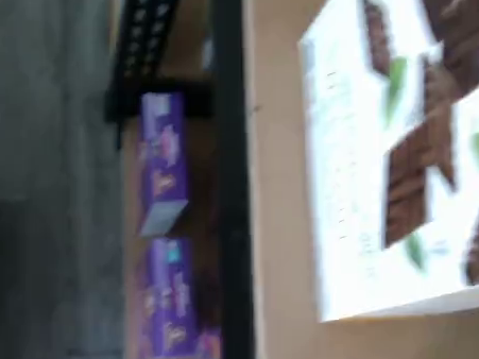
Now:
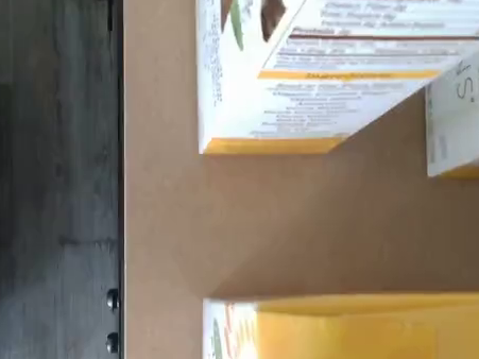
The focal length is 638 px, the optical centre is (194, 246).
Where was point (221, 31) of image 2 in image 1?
[380, 244]
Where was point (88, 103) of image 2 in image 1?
[96, 220]
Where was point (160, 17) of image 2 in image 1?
[282, 206]
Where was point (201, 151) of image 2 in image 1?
[326, 319]
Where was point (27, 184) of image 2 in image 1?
[36, 298]
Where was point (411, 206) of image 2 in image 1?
out of view
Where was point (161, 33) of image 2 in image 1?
[284, 219]
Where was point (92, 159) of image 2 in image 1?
[100, 273]
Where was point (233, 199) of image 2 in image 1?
out of view
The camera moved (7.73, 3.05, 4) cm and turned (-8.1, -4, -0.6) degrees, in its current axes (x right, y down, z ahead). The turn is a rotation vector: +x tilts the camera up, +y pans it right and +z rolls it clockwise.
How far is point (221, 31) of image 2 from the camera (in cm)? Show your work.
Match in image 1: (380, 244)
Lens distortion: small
Corrected for the turn = (380, 244) rotated by (8.1, 4, 0.6) degrees = (432, 154)
Shift in x = 432 - 221 = 211 px
Pixels from centre = 432 - 194 = 238 px
Depth = (focal length × move right - pixels from centre × move ahead) / shift = (638 × 7.73 - 238 × 4) / 211 = (4931.74 - 952) / 211 = 3979.74 / 211 = 18.9 cm
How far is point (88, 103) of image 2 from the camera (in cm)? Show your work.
Match in image 1: (96, 220)
Lens distortion: small
Corrected for the turn = (96, 220) rotated by (8.1, 4, 0.6) degrees = (141, 128)
Shift in x = 141 - 88 = 53 px
Pixels from centre = 141 - 194 = -53 px
Depth = (focal length × move right - pixels from centre × move ahead) / shift = (638 × 7.73 - (-53) × 4) / 53 = (4931.74 - (-212)) / 53 = 5143.74 / 53 = 97.1 cm
